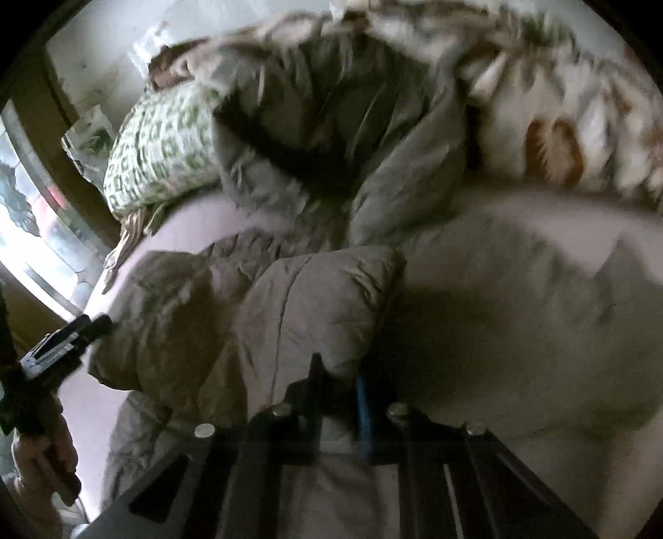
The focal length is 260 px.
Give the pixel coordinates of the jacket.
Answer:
(323, 307)

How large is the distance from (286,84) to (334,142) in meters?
0.09

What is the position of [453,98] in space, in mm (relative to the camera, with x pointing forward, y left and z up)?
(182, -117, 192)

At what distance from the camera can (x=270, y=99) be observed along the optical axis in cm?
22.1

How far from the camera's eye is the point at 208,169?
0.33 meters

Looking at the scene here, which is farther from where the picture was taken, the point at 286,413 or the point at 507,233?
the point at 507,233

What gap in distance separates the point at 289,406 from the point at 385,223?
0.20m

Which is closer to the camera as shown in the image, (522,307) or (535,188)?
(522,307)

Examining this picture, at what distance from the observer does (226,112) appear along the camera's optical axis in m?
0.23

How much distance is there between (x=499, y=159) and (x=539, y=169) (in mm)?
65

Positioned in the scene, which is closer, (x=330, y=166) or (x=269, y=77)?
(x=269, y=77)

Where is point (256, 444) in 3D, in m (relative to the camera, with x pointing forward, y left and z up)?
(0.060, 0.022, -0.043)

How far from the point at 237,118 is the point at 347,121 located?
0.429 feet

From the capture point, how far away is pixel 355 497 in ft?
0.41

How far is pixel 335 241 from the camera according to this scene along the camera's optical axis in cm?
25.9

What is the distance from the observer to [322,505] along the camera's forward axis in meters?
0.12

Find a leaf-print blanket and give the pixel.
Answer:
[551, 108]

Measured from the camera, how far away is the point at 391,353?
17.9 cm

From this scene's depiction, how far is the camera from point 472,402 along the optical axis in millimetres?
137
